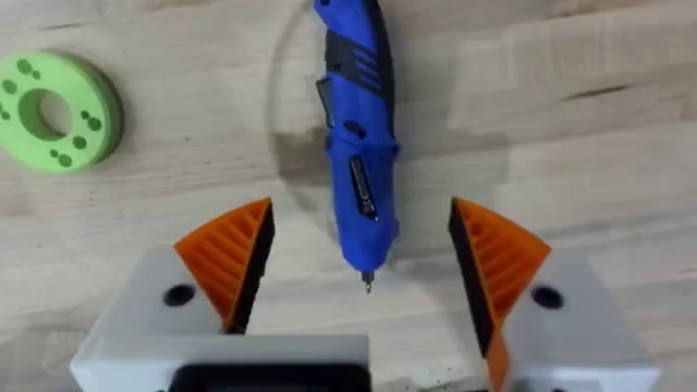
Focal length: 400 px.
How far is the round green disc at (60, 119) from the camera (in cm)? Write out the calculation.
Actual size ~ 8.4 cm
Edges: (60, 54), (60, 170)
Apparent size = 170 - 54 = 116 px
Depth = focal length * actual size / apparent size = 400 * 8.4 / 116 = 29.0 cm
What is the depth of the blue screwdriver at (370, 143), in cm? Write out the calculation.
Actual size ~ 5.1 cm
Edges: (326, 147), (397, 142)
Apparent size = sqrt((397 - 326)**2 + (147 - 142)**2) = 71 px
Depth = focal length * actual size / apparent size = 400 * 5.1 / 71 = 28.7 cm
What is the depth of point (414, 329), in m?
0.375
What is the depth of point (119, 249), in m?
0.345
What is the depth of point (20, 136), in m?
0.293
